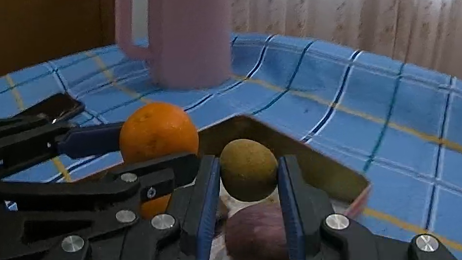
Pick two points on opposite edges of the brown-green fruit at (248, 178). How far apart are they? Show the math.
Real span ~ 2.7 cm
Edges: (248, 140), (248, 201)
Span in the image = 201 - 140 = 61 px
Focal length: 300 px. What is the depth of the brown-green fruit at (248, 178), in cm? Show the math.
Distance from the camera = focal length * real span / span in the image = 300 * 2.7 / 61 = 13.3 cm
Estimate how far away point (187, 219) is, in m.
0.081
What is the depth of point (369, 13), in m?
1.327
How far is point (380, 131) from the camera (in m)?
0.347
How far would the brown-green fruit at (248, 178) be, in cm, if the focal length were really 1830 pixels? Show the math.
Distance from the camera = focal length * real span / span in the image = 1830 * 2.7 / 61 = 81.0 cm
